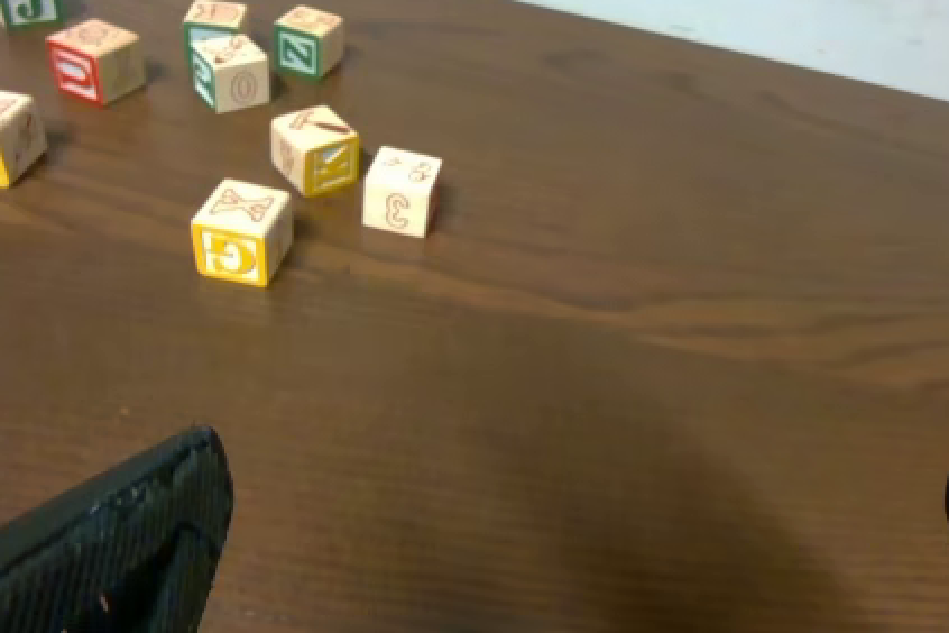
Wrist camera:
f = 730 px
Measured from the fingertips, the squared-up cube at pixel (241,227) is 9.4 in away.
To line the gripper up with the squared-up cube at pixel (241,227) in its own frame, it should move 5.3 in left and 2.0 in down.
